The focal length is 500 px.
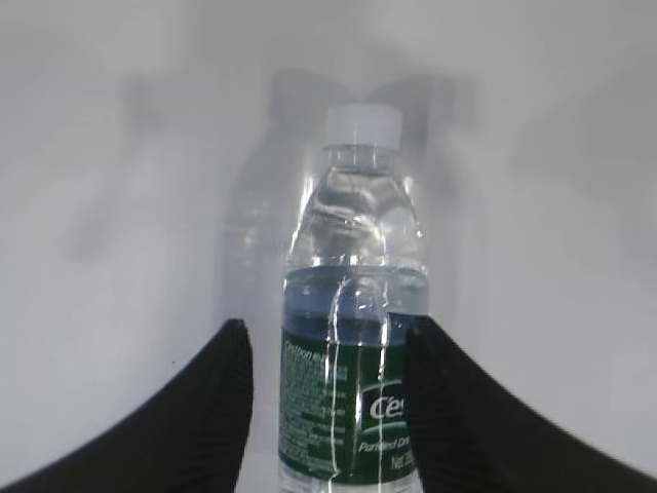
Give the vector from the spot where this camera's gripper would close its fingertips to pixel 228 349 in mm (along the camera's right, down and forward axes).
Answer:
(-19, -1, -22)

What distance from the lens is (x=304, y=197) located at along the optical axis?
0.789ft

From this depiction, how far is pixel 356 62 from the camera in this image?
235 mm

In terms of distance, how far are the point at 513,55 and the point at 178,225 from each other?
0.176 meters

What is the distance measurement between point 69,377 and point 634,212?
0.283 metres

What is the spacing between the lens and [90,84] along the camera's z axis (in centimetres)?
23.8

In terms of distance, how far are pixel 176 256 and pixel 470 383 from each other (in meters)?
0.186

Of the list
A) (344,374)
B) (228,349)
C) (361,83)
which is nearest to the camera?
(228,349)

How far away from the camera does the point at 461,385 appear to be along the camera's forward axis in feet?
0.283

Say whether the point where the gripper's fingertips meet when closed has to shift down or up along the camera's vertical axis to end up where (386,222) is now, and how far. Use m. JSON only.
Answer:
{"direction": "up", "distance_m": 0.027}

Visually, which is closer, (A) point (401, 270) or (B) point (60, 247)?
(A) point (401, 270)

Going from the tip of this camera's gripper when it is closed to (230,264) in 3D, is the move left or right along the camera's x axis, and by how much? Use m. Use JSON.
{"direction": "left", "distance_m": 0.048}

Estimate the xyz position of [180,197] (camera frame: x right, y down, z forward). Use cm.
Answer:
(-7.2, -1.4, 24.2)

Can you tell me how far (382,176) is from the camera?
0.200m

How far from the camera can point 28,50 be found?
0.779 feet

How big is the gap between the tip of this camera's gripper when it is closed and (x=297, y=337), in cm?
8.0

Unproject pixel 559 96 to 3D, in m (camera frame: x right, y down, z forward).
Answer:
(0.105, -0.060, 0.234)

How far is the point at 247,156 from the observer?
0.786 feet

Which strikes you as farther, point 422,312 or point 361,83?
point 361,83

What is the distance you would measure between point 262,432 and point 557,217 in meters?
0.177

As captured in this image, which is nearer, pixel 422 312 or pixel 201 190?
pixel 422 312

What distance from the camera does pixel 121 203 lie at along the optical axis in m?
0.243

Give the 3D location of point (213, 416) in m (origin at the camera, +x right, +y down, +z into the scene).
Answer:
(-0.019, 0.031, 0.083)

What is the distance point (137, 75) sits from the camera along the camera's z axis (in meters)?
0.237

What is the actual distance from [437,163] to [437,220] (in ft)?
0.088

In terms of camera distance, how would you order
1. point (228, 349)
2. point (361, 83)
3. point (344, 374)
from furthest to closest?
1. point (361, 83)
2. point (344, 374)
3. point (228, 349)

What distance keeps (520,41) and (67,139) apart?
21.6cm
